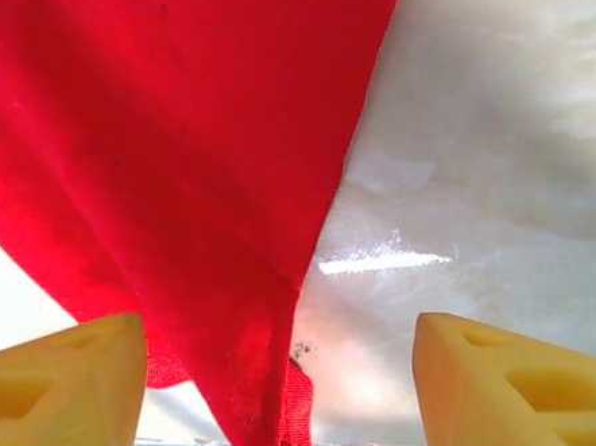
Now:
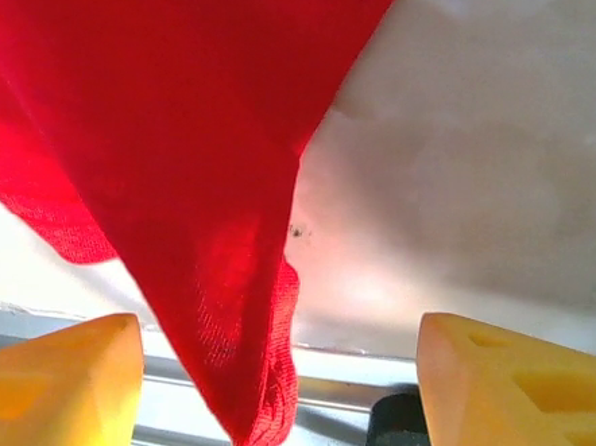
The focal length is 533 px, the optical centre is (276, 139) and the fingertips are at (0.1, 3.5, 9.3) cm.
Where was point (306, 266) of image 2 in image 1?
[317, 374]
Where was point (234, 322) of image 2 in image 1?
[256, 401]
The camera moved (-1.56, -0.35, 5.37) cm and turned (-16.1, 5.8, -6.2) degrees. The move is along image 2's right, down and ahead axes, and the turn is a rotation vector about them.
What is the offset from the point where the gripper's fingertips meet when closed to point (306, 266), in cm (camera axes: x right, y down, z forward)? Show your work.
Match in image 1: (317, 374)
Lens distortion: small
Without the rotation = (317, 374) rotated by (16.1, -5.8, 6.2) degrees = (246, 211)
Shift in x = 246 - 306 = -60 px
Pixels from centre = 246 - 276 = -30 px
Depth = (focal length * move right - pixels from centre * move ahead) / shift = (533 * (-1.56) - (-30) * 5.37) / (-60) = (-831.48 - (-161.1)) / (-60) = -670.38 / (-60) = 11.2 cm
Right of the camera = (x - centre x) * depth / focal length = (306 - 276) * 11.2 / 533 = 0.6 cm
Down from the camera = (y - centre y) * depth / focal length = (266 - 139) * 11.2 / 533 = 2.7 cm
From the fingertips = (right, down, depth) - fingertips = (0.6, 2.7, 11.2) - (0.1, 3.5, 9.3) = (0.5, -0.8, 1.9) cm
Between the fingers? no
